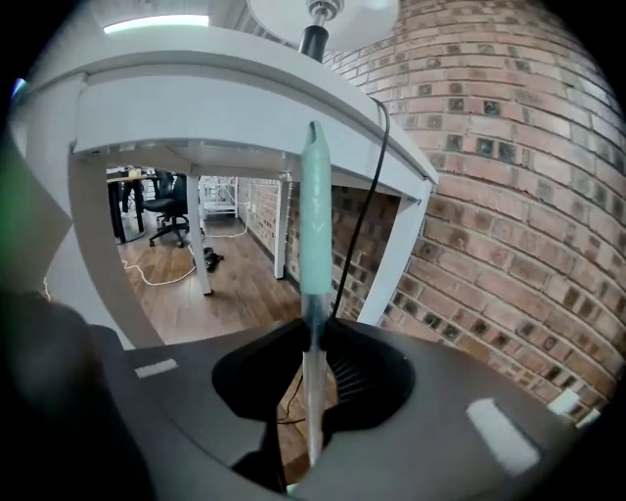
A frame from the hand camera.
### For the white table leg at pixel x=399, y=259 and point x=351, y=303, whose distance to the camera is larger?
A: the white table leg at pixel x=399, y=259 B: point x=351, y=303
B

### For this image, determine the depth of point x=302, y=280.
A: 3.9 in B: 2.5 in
A

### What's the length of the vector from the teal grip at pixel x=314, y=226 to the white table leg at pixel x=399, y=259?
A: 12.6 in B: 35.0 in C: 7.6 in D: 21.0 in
A

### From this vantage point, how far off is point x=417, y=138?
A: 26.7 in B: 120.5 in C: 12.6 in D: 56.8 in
C

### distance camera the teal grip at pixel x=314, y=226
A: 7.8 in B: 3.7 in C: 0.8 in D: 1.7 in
B

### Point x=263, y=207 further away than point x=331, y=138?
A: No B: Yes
B

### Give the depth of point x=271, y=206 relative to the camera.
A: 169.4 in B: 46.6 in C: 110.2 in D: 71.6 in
B

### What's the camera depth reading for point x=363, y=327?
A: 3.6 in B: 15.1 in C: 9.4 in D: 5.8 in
A

